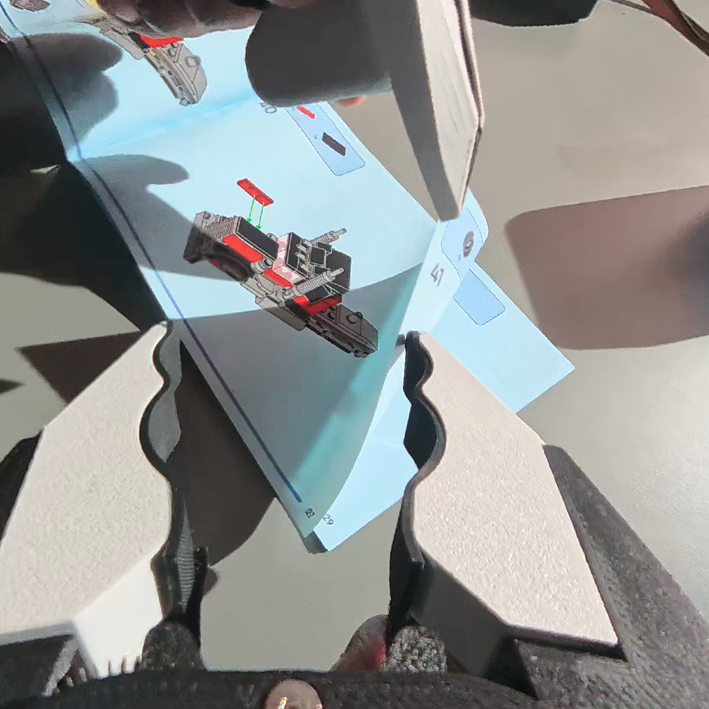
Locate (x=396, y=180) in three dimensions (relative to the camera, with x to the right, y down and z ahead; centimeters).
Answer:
(1.7, -8.2, 24.0)

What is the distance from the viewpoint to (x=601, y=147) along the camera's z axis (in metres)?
0.28

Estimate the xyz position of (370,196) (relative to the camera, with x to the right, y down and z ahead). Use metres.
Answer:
(0.005, -0.072, 0.231)

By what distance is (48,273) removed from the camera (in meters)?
0.18

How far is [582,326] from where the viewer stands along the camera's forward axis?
222 mm

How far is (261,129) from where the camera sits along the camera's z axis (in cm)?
23.5

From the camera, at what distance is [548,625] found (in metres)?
0.07

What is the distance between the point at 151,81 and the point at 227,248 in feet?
0.27

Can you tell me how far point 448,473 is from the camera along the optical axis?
0.287 ft

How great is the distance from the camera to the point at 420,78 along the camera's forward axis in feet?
0.41

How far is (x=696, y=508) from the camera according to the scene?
0.19 m

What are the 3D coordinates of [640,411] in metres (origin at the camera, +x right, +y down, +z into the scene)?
(0.110, 0.023, 0.208)

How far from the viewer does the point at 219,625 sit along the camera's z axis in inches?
5.44
